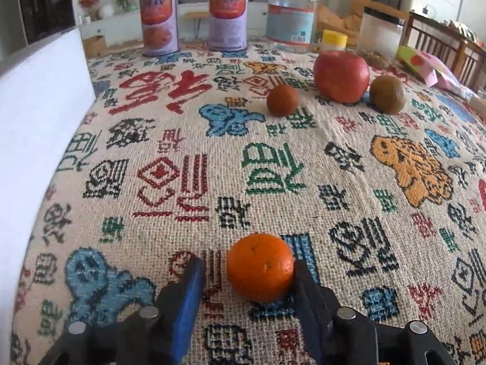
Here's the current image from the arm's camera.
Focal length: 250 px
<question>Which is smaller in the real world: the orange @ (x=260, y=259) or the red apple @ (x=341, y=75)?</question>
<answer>the orange</answer>
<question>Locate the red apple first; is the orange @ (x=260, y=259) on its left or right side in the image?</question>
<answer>left</answer>
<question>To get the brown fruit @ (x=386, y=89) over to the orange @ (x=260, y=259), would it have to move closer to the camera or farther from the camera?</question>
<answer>closer</answer>
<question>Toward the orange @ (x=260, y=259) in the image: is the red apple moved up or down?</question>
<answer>down</answer>
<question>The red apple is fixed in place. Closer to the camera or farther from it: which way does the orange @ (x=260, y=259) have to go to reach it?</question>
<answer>farther</answer>
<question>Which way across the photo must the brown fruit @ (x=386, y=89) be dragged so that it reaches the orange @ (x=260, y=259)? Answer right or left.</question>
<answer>left</answer>
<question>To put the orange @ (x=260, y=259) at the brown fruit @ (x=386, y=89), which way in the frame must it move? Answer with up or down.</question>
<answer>up</answer>
